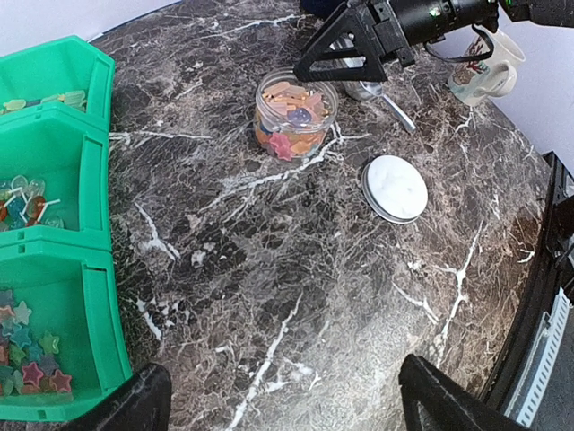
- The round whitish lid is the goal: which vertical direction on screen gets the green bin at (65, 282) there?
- Up
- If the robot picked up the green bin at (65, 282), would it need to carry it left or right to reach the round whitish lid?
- Right
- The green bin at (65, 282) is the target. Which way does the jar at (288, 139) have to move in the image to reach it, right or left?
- Left
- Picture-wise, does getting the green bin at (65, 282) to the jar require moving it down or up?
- Up
